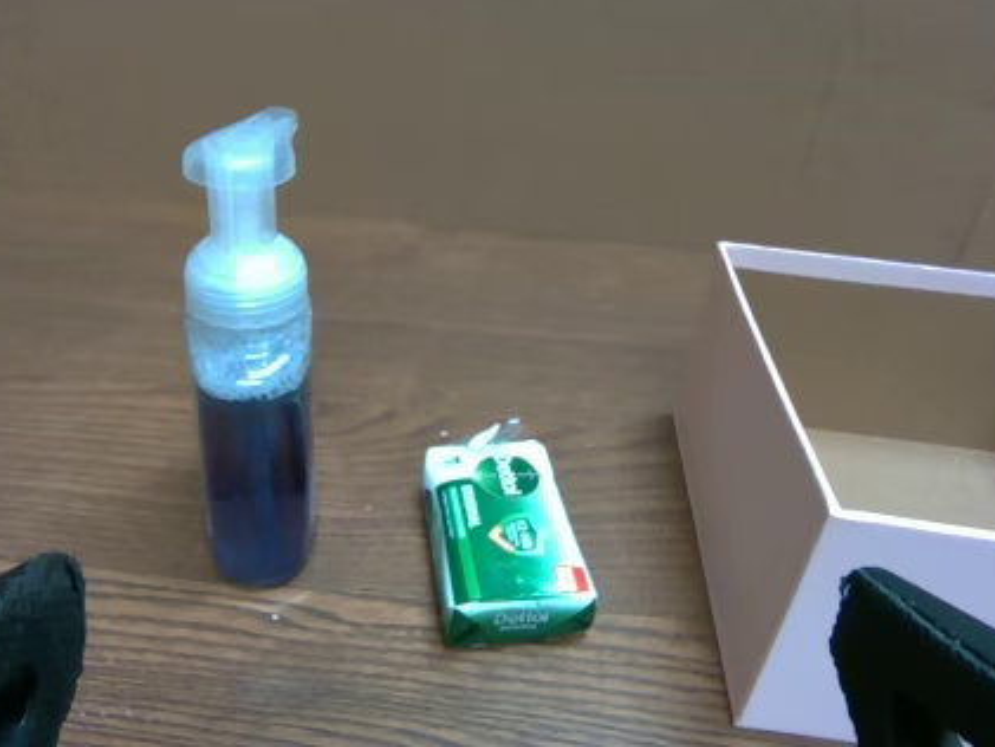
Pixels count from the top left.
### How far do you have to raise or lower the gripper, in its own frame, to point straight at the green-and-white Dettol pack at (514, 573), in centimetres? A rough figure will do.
14 cm down

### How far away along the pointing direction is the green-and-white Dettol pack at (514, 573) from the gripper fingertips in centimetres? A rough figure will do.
roughly 14 cm

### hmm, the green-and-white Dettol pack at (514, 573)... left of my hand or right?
right

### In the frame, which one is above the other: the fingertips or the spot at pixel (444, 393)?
the spot at pixel (444, 393)

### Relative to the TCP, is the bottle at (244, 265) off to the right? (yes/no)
no

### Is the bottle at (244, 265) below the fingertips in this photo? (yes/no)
no

